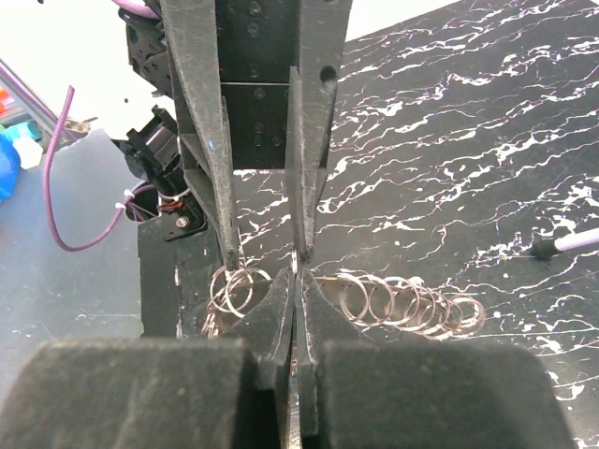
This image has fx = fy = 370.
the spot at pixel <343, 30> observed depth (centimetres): 15.3
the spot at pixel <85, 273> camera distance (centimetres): 55.3
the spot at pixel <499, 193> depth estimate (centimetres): 47.0
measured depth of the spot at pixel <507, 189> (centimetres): 47.1
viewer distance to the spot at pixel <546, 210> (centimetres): 44.3
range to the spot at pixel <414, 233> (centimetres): 46.6
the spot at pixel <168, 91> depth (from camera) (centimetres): 29.7
